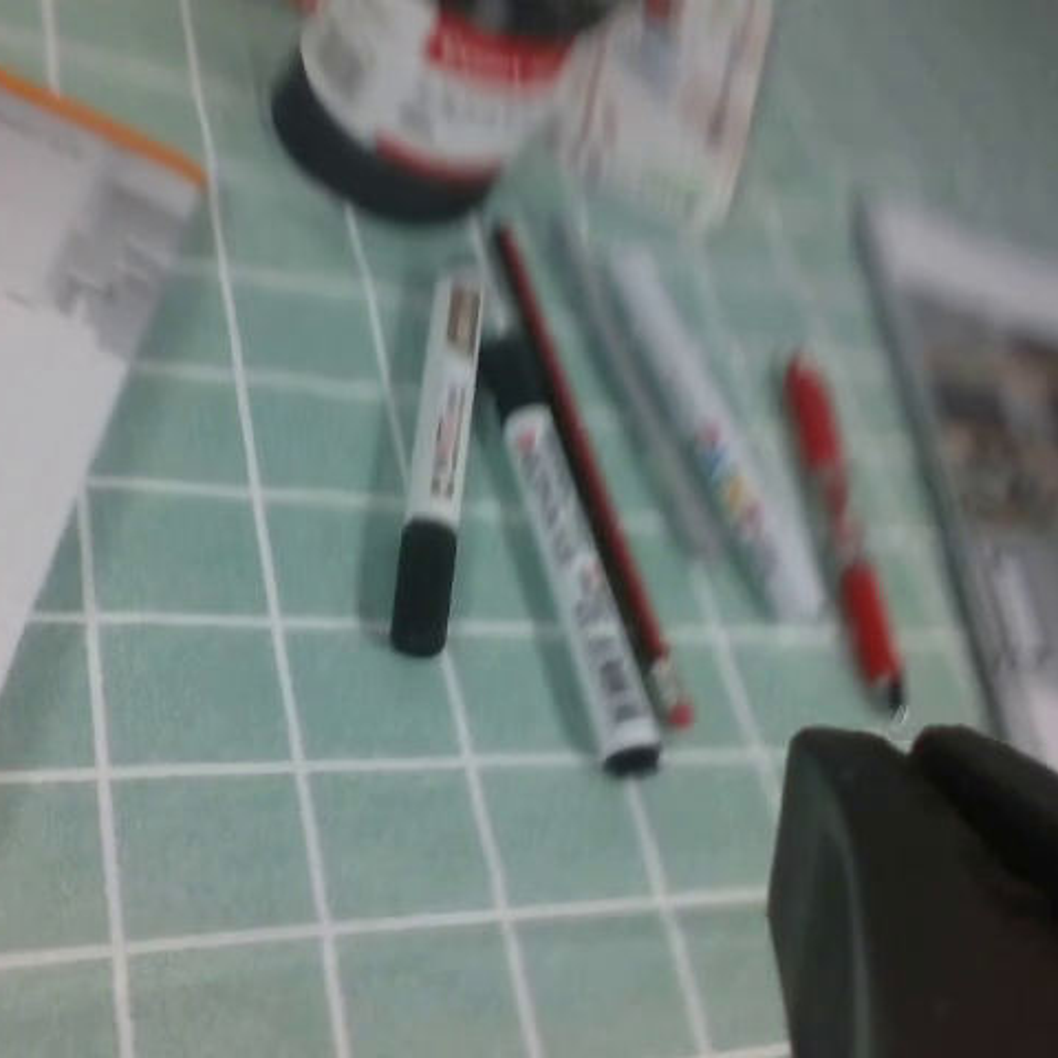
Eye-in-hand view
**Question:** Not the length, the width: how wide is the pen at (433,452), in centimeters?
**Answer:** Looks like 1.6 cm.

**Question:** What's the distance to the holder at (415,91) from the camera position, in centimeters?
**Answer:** About 41.1 cm.

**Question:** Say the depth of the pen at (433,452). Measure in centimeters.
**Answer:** Around 39.1 cm.

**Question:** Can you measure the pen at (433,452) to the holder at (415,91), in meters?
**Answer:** Just about 0.114 m.

